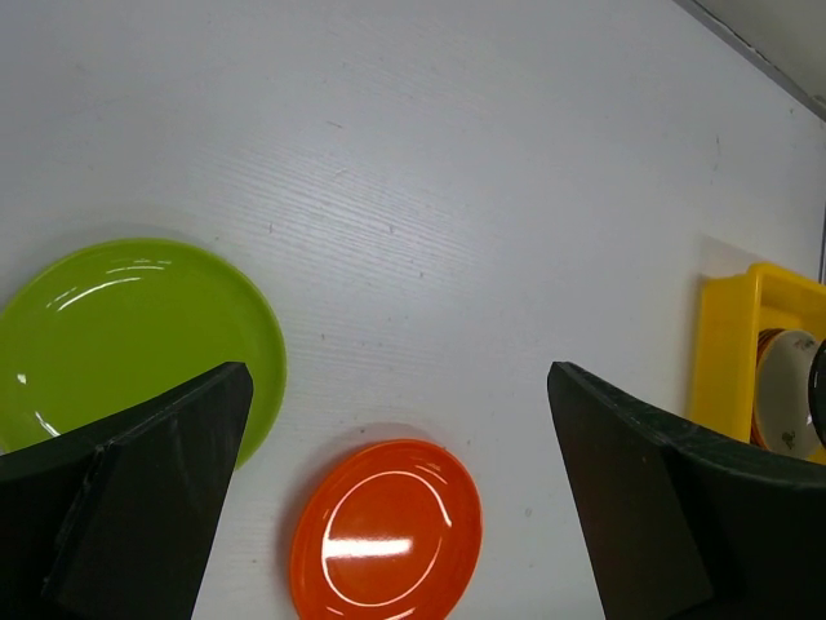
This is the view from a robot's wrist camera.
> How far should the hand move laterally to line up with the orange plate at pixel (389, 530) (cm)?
Left 1.4 cm.
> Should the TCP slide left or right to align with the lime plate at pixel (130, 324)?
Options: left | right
left
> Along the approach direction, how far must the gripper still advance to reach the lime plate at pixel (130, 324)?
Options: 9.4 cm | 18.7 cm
9.4 cm
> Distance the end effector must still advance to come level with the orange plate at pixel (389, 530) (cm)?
2.7 cm.
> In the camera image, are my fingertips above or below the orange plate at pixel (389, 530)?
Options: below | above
above
